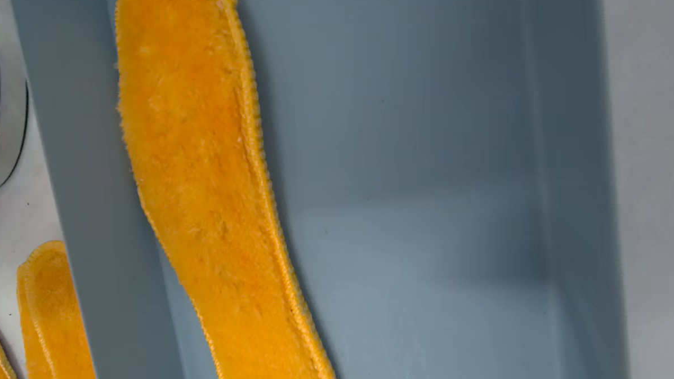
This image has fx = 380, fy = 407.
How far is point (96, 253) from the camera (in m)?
0.170
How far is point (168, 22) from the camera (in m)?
0.151
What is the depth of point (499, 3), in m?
0.109
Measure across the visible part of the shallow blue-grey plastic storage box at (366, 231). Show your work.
Physical size ≈ 19.8 cm
Edges: (69, 255), (613, 212)
Size in pixels = sqrt((613 - 69)^2 + (255 - 212)^2) = 546 px
